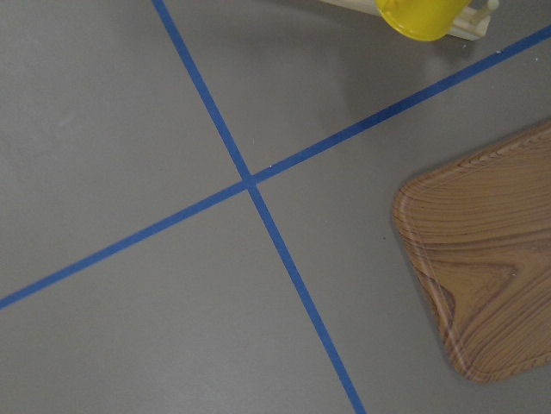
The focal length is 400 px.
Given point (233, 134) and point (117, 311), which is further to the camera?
point (117, 311)

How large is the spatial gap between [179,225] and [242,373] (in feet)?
0.570

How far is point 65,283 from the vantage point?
43.8 centimetres

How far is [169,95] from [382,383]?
372 millimetres

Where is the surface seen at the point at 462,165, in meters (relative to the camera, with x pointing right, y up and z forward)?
(0.178, 0.041, 0.379)

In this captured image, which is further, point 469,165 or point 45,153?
point 45,153

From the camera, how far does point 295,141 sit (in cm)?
40.1

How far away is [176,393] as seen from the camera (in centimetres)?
44.1

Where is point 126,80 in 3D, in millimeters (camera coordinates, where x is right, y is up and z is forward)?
(-153, 131, 409)

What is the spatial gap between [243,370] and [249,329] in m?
0.047

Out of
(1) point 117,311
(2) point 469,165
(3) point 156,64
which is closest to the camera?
(2) point 469,165

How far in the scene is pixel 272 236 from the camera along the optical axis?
16.27 inches

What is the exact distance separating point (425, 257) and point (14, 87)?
0.459 metres

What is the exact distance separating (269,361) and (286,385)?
31mm

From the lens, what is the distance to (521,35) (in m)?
0.372

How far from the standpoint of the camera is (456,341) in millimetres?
401

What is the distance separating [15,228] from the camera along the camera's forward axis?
43.6 centimetres

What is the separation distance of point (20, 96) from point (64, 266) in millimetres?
186

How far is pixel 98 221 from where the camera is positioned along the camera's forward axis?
42.7 centimetres

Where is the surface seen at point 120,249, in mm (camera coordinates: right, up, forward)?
(-167, -44, 428)

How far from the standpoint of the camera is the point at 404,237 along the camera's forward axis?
1.299 ft

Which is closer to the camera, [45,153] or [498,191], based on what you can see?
[498,191]

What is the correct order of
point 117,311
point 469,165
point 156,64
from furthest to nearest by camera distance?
point 117,311, point 156,64, point 469,165
